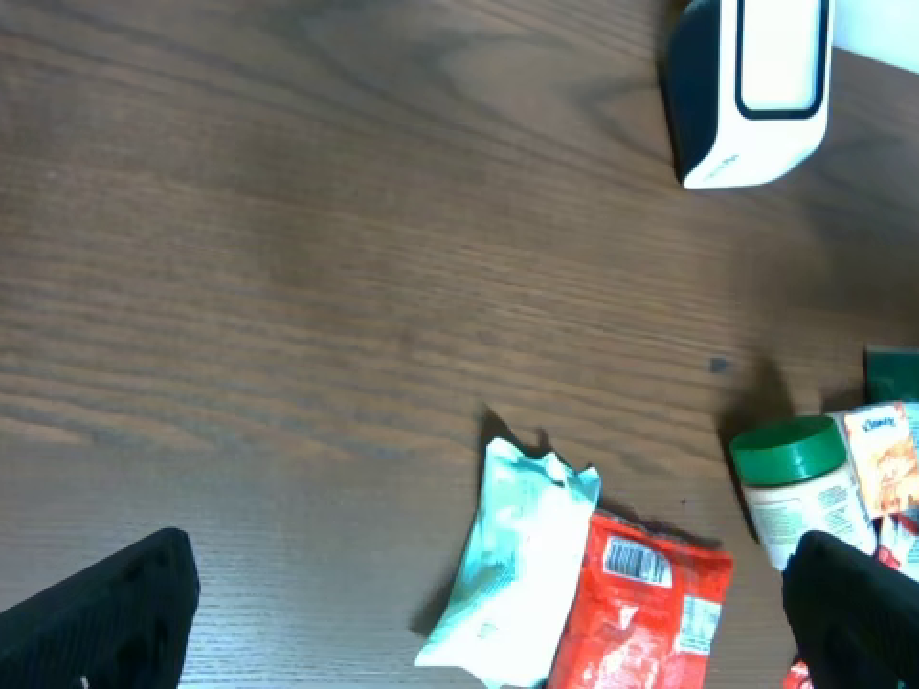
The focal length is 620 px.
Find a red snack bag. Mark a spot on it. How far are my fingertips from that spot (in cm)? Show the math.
Where the fingertips would meet: at (478, 564), depth ≈ 9.5 cm
Red snack bag: at (653, 582), depth ≈ 36.3 cm
Ahead = object depth - fingertip depth = 36.3 - 9.5 = 26.8 cm
Right of the fingertips ≈ 10.0 cm
Down from the fingertips ≈ 10.6 cm
Total distance = √(ahead² + right² + down²) = √(26.8² + 10.0² + 10.6²) = 30.5 cm
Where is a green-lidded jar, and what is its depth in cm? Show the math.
Location: (789, 456)
Edge pixels: (749, 511), (855, 478)
Apparent span = √((855 - 749)² + (511 - 478)²) = 111 px
True span ≈ 6.5 cm
Distance from the camera = focal length · true span / apparent span = 620 · 6.5 / 111 = 36.3 cm
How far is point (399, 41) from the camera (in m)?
0.39
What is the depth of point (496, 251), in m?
0.39
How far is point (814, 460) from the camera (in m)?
0.37
